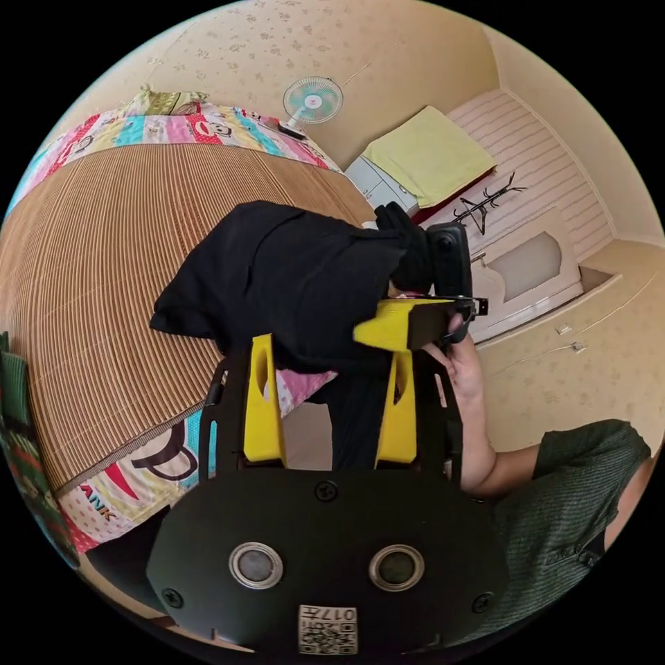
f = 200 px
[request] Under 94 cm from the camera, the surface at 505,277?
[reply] no
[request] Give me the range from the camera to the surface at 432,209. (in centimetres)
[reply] 174 cm
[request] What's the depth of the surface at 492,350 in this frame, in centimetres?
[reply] 133 cm
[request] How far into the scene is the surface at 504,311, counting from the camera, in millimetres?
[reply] 1680 mm
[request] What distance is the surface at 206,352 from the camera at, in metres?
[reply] 0.26 m
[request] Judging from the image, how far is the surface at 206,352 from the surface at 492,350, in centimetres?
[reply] 187 cm
